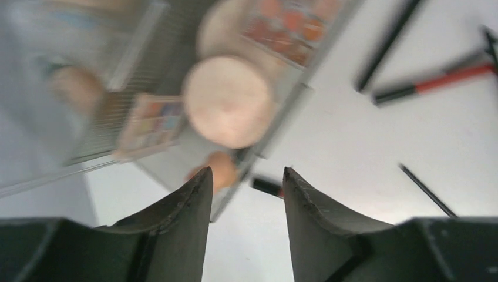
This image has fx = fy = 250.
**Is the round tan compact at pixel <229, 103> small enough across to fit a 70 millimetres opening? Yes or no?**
no

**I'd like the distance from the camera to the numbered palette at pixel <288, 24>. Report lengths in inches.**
8.7 inches

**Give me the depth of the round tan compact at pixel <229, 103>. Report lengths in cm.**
23.3 centimetres

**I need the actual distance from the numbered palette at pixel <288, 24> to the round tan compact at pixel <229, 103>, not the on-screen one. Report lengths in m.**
0.086 metres

